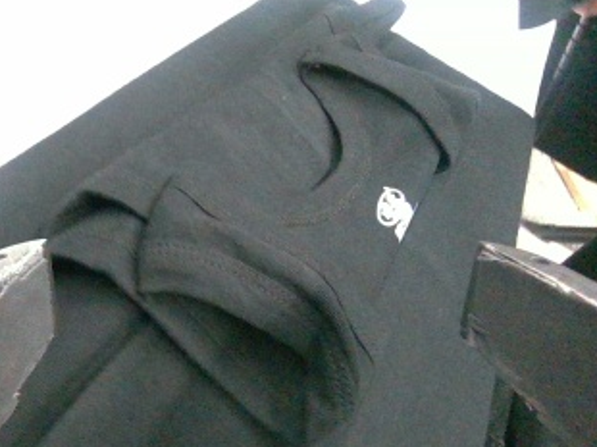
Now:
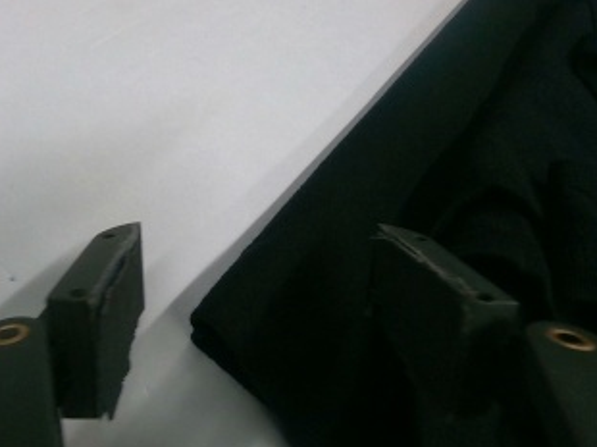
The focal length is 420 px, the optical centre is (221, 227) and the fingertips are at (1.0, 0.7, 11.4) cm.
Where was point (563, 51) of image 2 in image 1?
[288, 61]
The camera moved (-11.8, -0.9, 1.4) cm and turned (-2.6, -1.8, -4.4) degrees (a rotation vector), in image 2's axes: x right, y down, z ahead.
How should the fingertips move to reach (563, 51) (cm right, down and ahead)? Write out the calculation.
Match in image 1: (288, 61)
Lens distortion: small
With the camera's turn undone = (288, 61) rotated by (2.6, 1.8, 4.4) degrees = (317, 44)
Disparity in x = 317 - 563 = -246 px
Pixels from centre = 317 - 221 = 96 px
Depth = (focal length * move right - pixels from centre * move ahead) / disparity = (420 * (-11.8) - 96 * 1.4) / (-246) = (-4956 - 134.4) / (-246) = -5090.4 / (-246) = 20.7 cm
Right of the camera ~ 17.1 cm
Down from the camera ~ -8.8 cm
From the fingertips = (right, down, depth) - fingertips = (17.1, -8.8, 20.7) - (1.0, 0.7, 11.4) = (16.1, -9.5, 9.3) cm
Between the fingers? no
